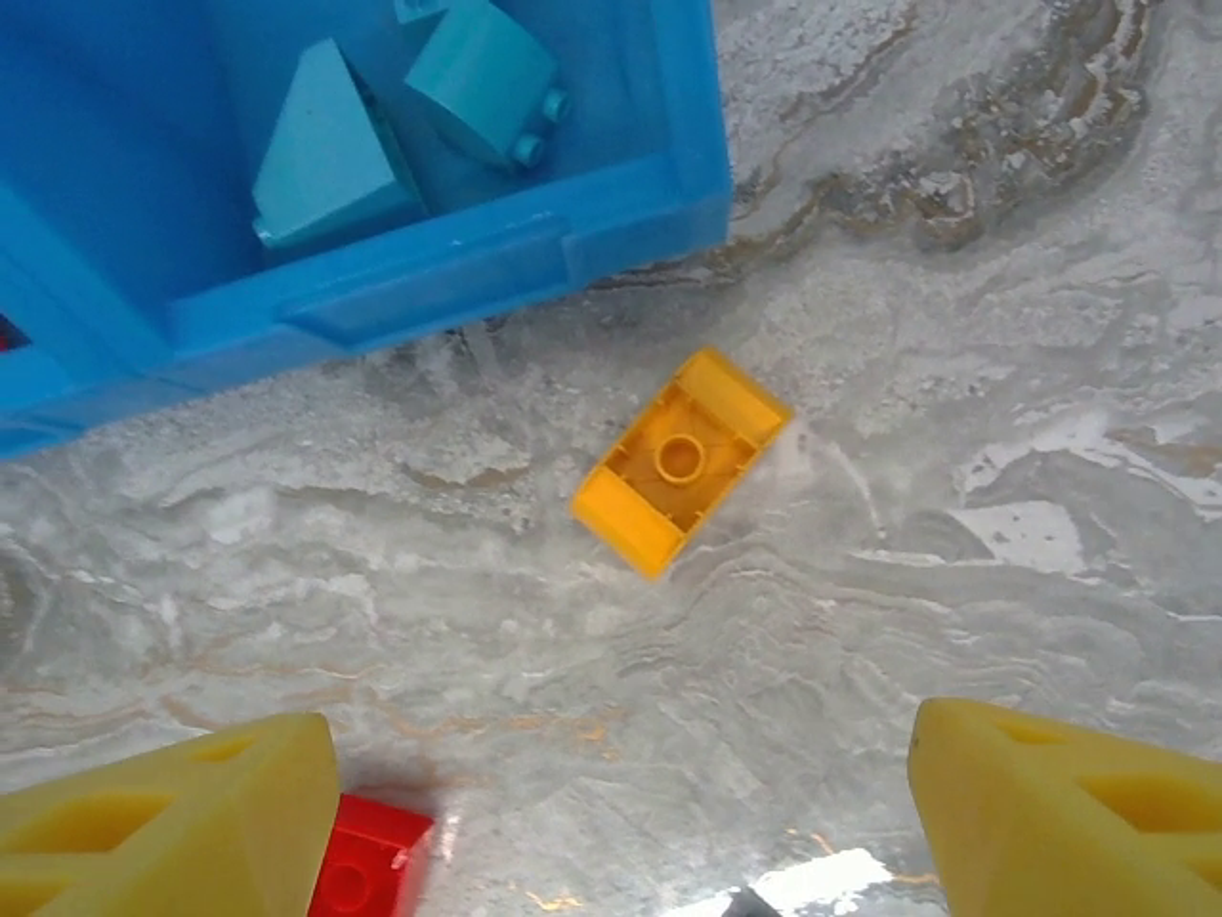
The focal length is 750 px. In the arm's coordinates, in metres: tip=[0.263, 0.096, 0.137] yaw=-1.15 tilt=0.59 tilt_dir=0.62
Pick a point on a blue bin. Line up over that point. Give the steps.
Blue bin: pixel (142, 287)
Going straight down, the gripper lands at: (678, 640)
Gap right in the image ≈ -0.120 m
Gap up in the image ≈ 0.090 m
Image right, in the arm's axes = (cos(yaw), sin(yaw)) = (cos(-1.15), sin(-1.15)) = (0.408, -0.913)
Image up, in the arm's axes = (-sin(yaw), cos(yaw)) = (0.913, 0.408)
Move = gap right * image right + gap up * image up = -0.120 * (0.408, -0.913) + 0.090 * (0.913, 0.408) = (0.033, 0.146) m
Goal = tip + move = (0.263, 0.096) + (0.033, 0.146) = (0.296, 0.242) m
Distance to move = sqrt(0.033^2 + 0.146^2) = 0.150 m
Lined up already (within 0.02 m)? 0.150 >= 0.02, so no
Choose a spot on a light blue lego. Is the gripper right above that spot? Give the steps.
Light blue lego: pixel (333, 182)
Going straight down, the gripper lands at: (678, 640)
Gap right in the image ≈ -0.088 m
Gap up in the image ≈ 0.127 m
Image right, in the arm's axes = (cos(yaw), sin(yaw)) = (cos(-1.15), sin(-1.15)) = (0.408, -0.913)
Image up, in the arm's axes = (-sin(yaw), cos(yaw)) = (0.913, 0.408)
Move = gap right * image right + gap up * image up = -0.088 * (0.408, -0.913) + 0.127 * (0.913, 0.408) = (0.080, 0.132) m
Goal = tip + move = (0.263, 0.096) + (0.080, 0.132) = (0.343, 0.228) m
Distance to move = sqrt(0.080^2 + 0.132^2) = 0.154 m
Lined up (within 0.02 m)? 0.154 >= 0.02, so no
